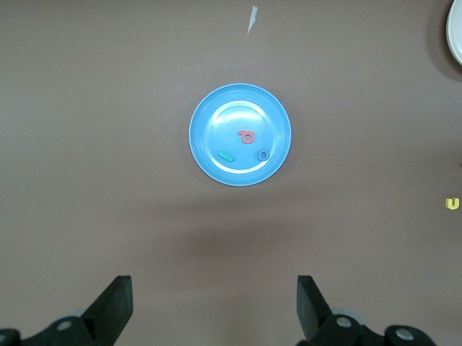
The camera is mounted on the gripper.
estimated depth of the blue plate at <208, 115>	55 centimeters.
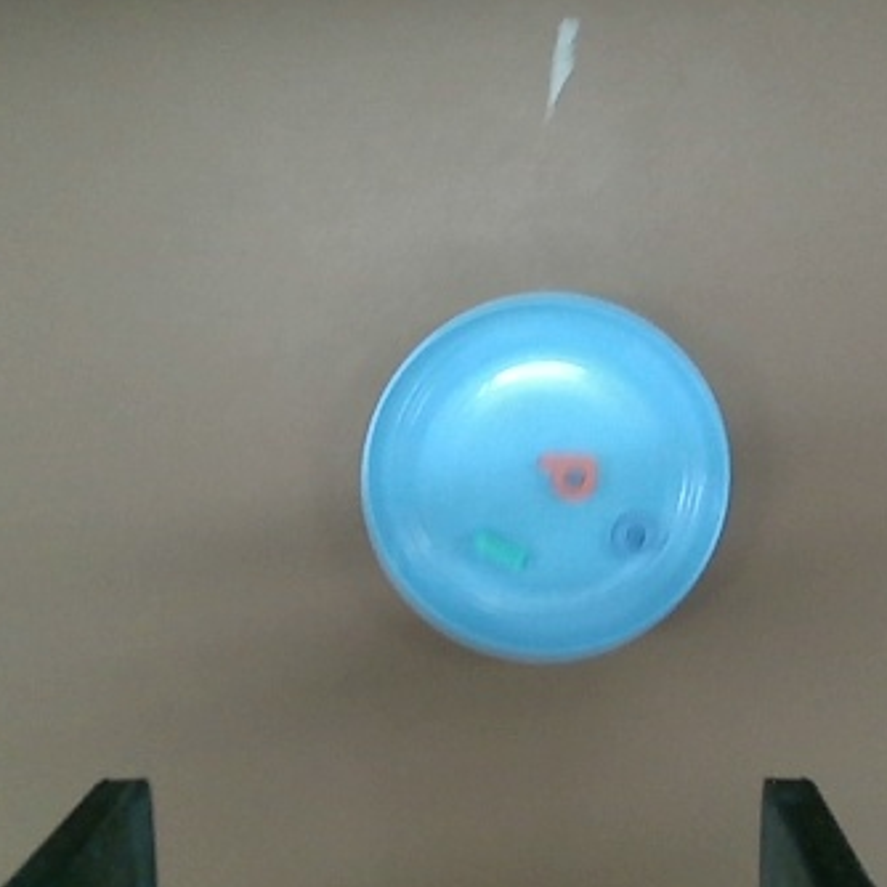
estimated depth of the blue plate at <466, 431>	57 centimeters.
